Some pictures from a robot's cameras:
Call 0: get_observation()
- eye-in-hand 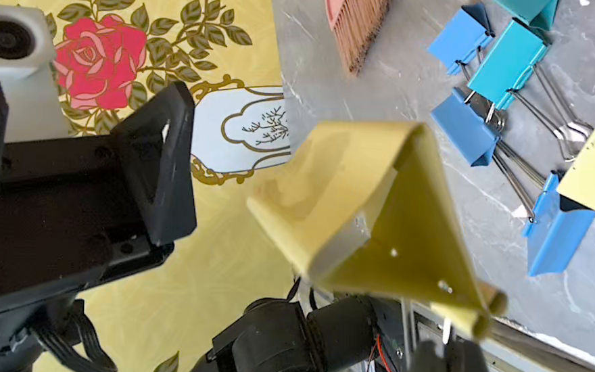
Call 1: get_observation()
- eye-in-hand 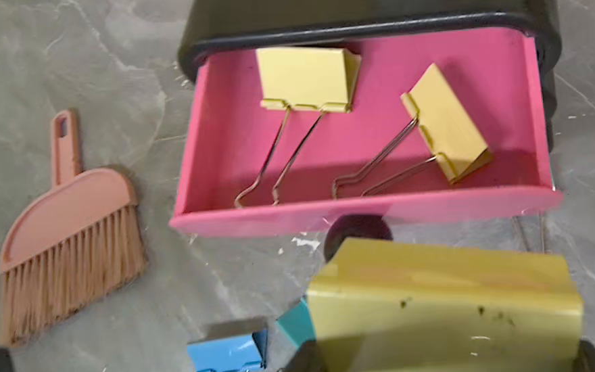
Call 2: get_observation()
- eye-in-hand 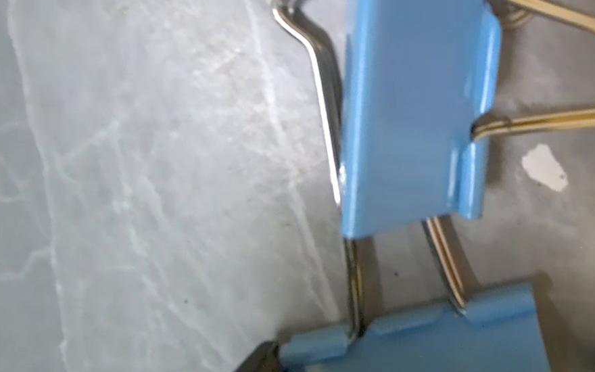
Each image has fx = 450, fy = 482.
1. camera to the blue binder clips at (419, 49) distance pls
Roughly 2.6 inches
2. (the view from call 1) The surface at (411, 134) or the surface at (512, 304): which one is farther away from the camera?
The surface at (411, 134)
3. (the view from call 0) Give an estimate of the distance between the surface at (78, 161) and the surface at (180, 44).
Roughly 21.2 inches
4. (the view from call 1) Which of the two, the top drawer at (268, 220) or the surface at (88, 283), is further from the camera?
The surface at (88, 283)
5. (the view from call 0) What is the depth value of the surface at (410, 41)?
Roughly 14.6 inches
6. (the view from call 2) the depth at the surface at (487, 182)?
Roughly 3.4 inches
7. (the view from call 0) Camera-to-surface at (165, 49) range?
Roughly 30.4 inches
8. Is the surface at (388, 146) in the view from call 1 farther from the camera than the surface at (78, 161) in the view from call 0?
No
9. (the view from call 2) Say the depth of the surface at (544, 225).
Roughly 3.3 inches
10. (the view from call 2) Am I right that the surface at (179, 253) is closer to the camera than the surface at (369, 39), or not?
No
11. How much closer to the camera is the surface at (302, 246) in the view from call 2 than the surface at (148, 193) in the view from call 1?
14.6 inches
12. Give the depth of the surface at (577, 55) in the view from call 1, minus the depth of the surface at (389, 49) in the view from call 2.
10.3 inches
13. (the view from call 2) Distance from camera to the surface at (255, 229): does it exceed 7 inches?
No
